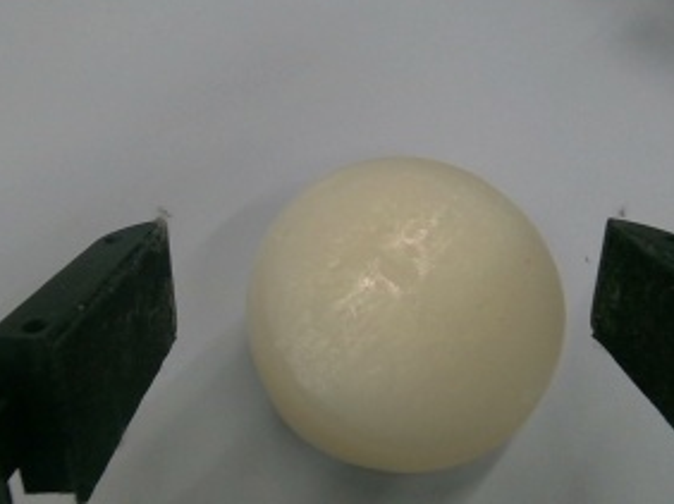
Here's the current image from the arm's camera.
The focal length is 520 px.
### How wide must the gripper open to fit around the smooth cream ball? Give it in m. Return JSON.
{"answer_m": 0.063}

